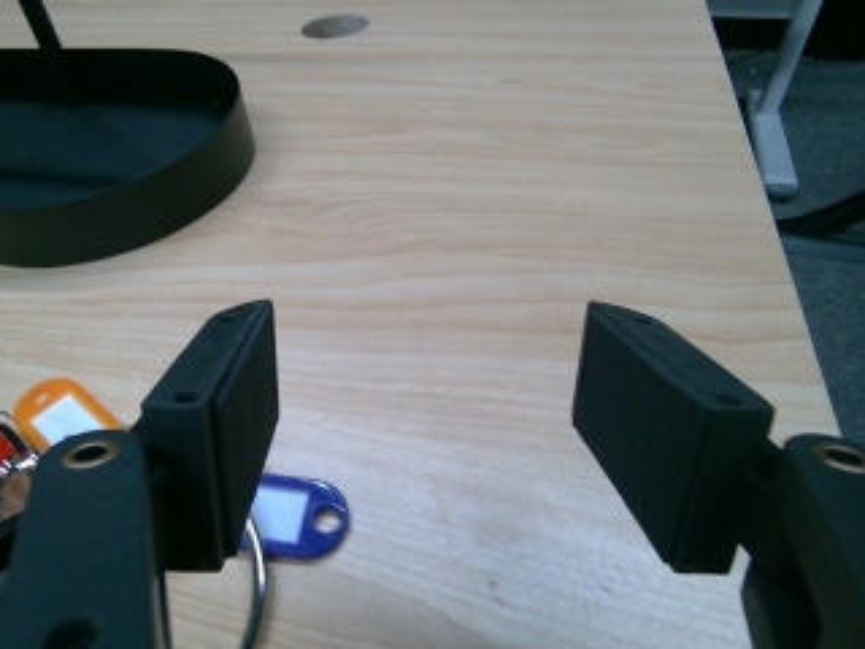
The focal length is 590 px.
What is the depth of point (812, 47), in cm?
173.9
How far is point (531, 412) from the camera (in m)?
0.176
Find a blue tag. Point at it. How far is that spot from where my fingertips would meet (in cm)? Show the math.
Where the fingertips would meet: pixel (426, 369), depth: about 11.2 cm
Blue tag: pixel (298, 512), depth: about 15.3 cm
Ahead = object depth - fingertip depth = 15.3 - 11.2 = 4.1 cm
Right of the fingertips: about -3.0 cm
Down from the fingertips: about 4.0 cm
Straight-line distance = sqrt(ahead^2 + right^2 + down^2) = sqrt(4.1^2 + (-3.0)^2 + 4.0^2) = 6.5 cm
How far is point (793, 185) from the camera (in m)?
1.254
